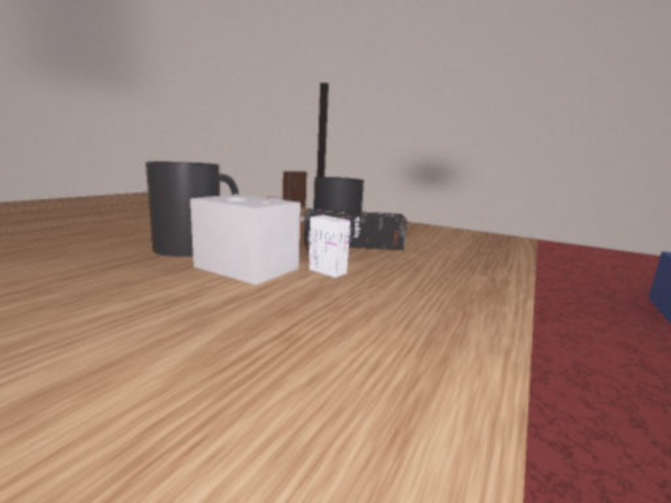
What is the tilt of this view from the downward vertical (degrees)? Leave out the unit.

75

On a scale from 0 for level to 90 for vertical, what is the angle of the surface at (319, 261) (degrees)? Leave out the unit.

90

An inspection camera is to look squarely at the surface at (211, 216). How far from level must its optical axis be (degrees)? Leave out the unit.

0

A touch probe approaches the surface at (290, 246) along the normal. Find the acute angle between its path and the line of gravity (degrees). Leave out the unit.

90

